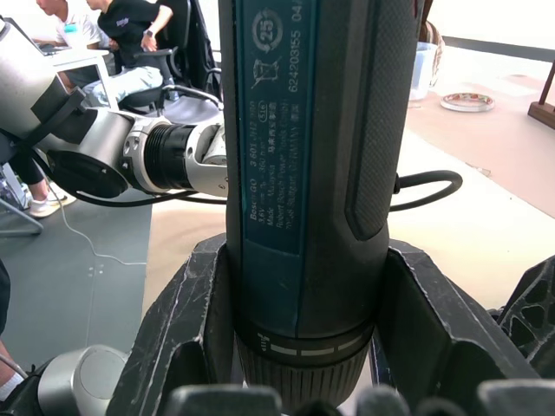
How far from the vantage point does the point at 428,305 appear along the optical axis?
62mm

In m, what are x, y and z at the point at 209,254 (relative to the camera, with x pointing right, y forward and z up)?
(-0.016, 0.077, -0.011)

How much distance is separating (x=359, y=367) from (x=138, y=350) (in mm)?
56

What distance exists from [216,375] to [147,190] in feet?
0.853

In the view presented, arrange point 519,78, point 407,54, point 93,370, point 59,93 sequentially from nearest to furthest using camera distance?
point 407,54 < point 59,93 < point 93,370 < point 519,78

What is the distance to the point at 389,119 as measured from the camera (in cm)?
6.1

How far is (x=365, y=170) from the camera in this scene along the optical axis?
0.200 ft

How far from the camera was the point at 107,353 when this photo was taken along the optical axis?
374 millimetres

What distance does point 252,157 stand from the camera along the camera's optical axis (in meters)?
0.062

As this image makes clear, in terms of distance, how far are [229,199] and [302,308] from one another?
2.7 cm

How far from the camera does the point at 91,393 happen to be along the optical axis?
330 mm

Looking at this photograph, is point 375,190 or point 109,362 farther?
point 109,362

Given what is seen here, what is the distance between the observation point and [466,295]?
65 mm

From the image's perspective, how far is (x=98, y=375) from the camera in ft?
1.141

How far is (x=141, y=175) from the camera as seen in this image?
0.924 ft

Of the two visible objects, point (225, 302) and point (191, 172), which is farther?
point (191, 172)

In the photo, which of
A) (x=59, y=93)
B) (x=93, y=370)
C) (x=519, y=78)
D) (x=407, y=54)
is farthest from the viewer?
(x=519, y=78)

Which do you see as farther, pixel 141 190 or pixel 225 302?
pixel 141 190

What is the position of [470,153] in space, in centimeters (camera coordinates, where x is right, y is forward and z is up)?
(26.2, 46.9, 7.0)

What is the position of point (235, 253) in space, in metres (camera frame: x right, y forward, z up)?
(-0.010, 0.074, -0.010)

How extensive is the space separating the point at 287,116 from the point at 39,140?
265 millimetres

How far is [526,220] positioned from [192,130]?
32.9 cm

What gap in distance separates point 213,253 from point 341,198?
33 mm
